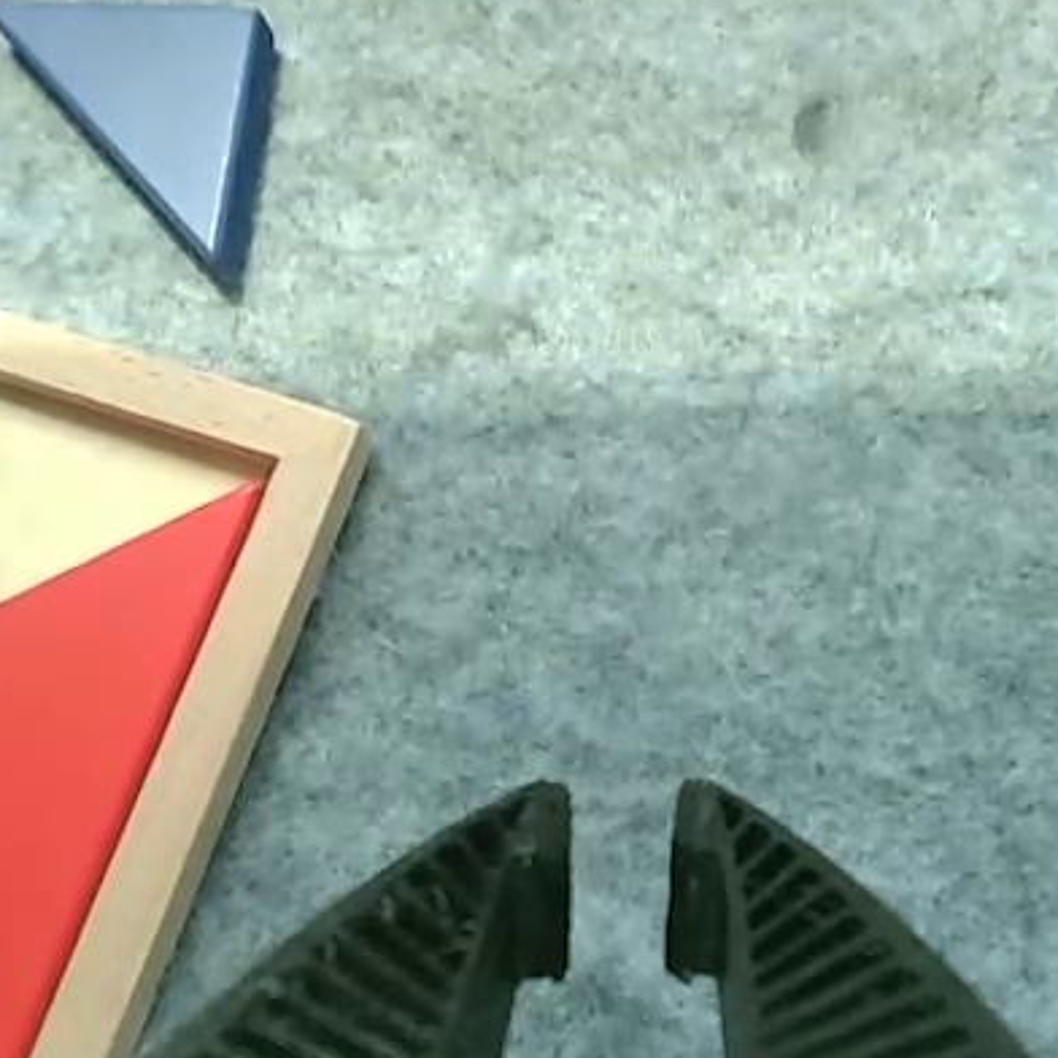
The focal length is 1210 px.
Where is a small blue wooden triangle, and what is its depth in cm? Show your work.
Position in the image: (165, 87)
Opposite edges: (103, 152), (257, 13)
Span in the image = sqrt((257 - 103)^2 + (152 - 13)^2) = 207 px
Real span: about 3.4 cm
Distance = focal length * real span / span in the image = 1210 * 3.4 / 207 = 19.9 cm
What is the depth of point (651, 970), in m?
0.167
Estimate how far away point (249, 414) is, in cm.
18.1
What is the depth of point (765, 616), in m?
0.180
